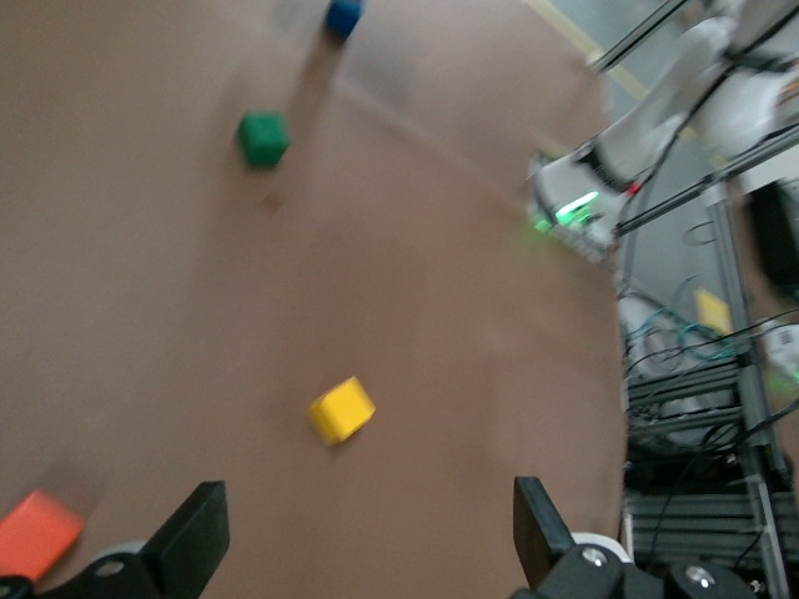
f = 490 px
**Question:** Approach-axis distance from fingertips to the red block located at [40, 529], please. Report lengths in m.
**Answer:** 0.213 metres

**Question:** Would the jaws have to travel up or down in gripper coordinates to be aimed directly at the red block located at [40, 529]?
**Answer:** down

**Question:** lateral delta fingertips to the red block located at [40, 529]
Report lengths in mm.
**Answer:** left 284 millimetres

